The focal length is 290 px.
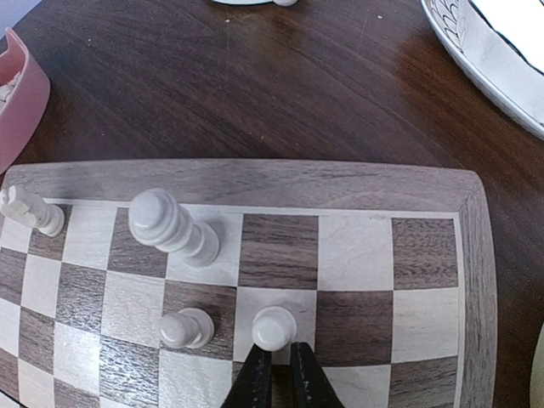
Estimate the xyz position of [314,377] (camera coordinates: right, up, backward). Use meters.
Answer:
(0.010, -0.048, -0.069)

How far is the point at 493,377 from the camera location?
0.281 ft

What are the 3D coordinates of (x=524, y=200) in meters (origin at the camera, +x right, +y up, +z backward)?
(0.157, 0.001, -0.136)

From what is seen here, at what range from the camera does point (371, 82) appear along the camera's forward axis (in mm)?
168

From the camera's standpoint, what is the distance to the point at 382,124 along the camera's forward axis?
0.157 metres

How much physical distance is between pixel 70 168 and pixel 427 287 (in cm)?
18.6

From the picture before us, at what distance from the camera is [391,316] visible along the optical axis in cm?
10.0

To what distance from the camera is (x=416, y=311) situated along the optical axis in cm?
10.0

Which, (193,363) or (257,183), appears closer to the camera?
(193,363)

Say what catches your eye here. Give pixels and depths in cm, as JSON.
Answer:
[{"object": "pawn", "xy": [274, 326], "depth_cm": 7.7}]

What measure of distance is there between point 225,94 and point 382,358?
0.538ft

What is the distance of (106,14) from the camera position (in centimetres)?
22.3

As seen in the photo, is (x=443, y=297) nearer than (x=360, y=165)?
Yes

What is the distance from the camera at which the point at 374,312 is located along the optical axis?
10.1 centimetres

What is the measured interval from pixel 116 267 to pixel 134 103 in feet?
0.384

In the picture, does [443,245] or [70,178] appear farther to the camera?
[70,178]

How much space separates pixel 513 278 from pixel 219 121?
7.72 inches

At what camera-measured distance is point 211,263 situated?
0.111m
